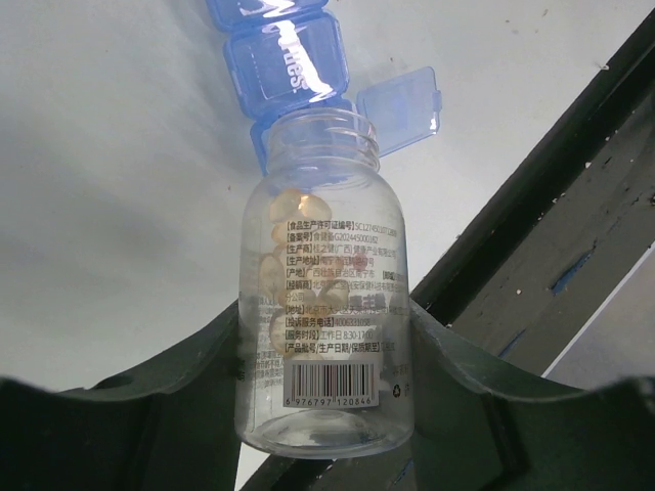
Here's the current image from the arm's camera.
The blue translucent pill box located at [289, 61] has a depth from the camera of 5.3 in.
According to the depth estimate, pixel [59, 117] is 5.1 in from the camera.
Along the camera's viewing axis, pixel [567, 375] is 13.0 in out.
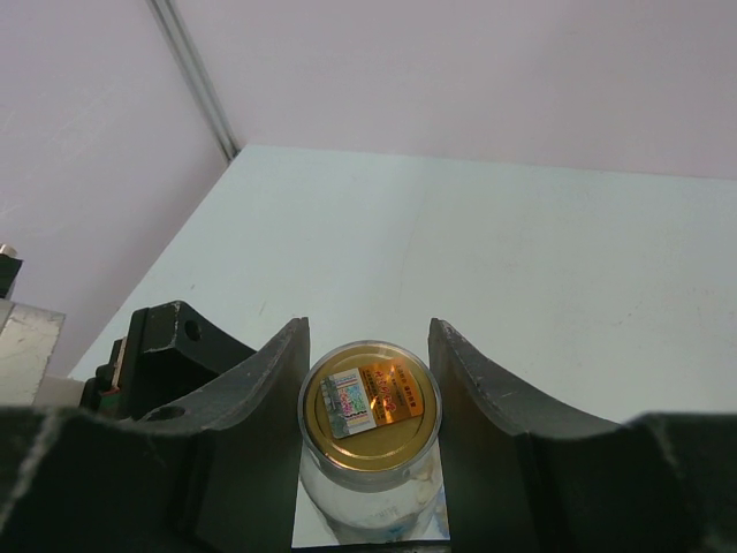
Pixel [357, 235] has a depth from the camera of 29.3 in.
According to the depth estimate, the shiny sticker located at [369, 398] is 4.9 in from the camera.
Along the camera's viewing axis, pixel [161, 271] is 30.5 in out.
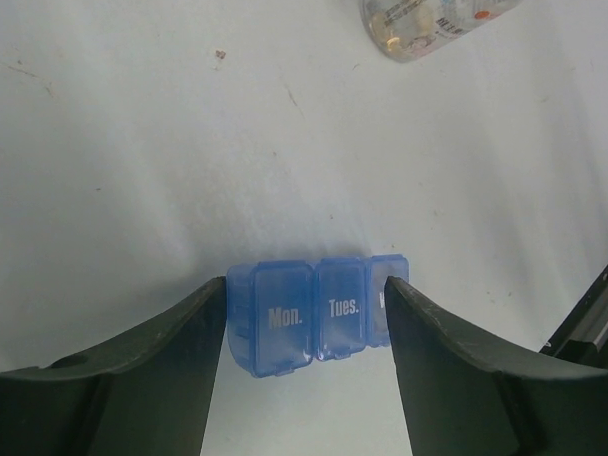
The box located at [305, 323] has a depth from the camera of 5.7 in.
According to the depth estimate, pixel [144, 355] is 3.0 in from the camera.
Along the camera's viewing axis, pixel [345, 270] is 6.2 in out.
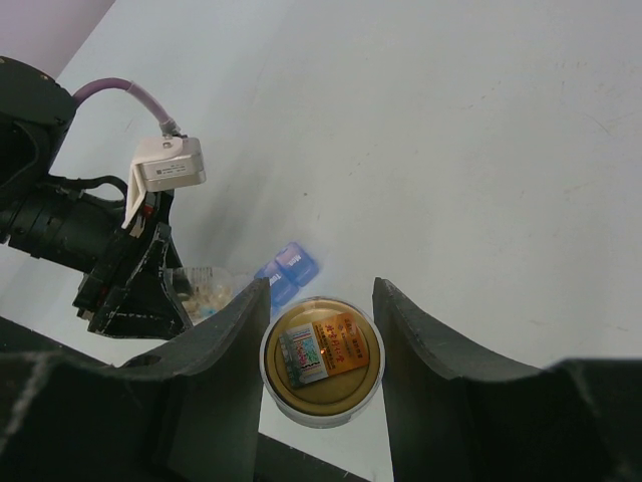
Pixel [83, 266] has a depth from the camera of 11.0 in.
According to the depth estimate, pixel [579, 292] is 12.9 in from the camera.
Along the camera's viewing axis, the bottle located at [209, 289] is 13.4 in out.
